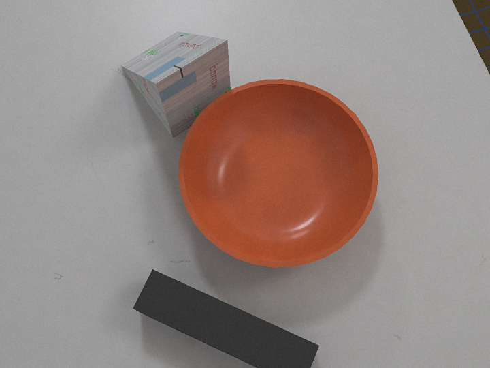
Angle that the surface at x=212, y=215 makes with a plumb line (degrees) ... 43 degrees
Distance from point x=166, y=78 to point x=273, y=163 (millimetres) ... 90 mm
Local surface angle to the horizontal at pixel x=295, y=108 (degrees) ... 48 degrees
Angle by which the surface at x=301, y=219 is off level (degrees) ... 1 degree
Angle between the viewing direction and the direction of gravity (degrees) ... 18 degrees
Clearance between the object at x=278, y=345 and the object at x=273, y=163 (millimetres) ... 23 mm
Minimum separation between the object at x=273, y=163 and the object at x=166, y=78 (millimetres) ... 6 mm
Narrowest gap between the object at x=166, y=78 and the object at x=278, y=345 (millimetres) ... 86 mm
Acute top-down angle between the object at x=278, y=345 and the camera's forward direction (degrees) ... 65 degrees
